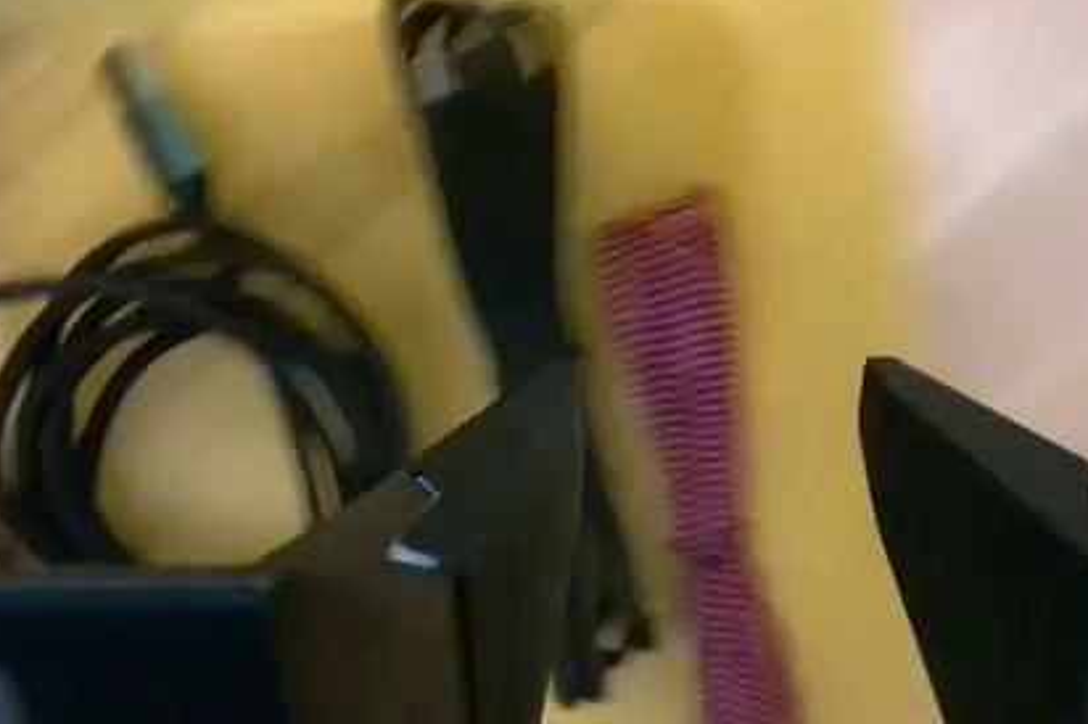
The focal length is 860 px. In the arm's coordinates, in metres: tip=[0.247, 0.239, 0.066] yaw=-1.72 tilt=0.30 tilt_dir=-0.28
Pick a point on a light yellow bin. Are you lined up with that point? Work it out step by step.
Light yellow bin: pixel (827, 38)
Spot straight below the gripper: (694, 324)
Error right in the image ≈ 0.030 m
Error up in the image ≈ 0.063 m
Image right, in the arm's axes = (cos(yaw), sin(yaw)) = (cos(-1.72), sin(-1.72)) = (-0.149, -0.989)
Image up, in the arm's axes = (-sin(yaw), cos(yaw)) = (0.989, -0.149)
Move = error right * image right + error up * image up = 0.030 * (-0.149, -0.989) + 0.063 * (0.989, -0.149) = (0.058, -0.039) m
Goal = tip + move = (0.247, 0.239) + (0.058, -0.039) = (0.305, 0.200) m
Length of the move = sqrt(0.058^2 + (-0.039)^2) = 0.070 m
Lined up (within 0.02 m)? 0.070 >= 0.02, so no
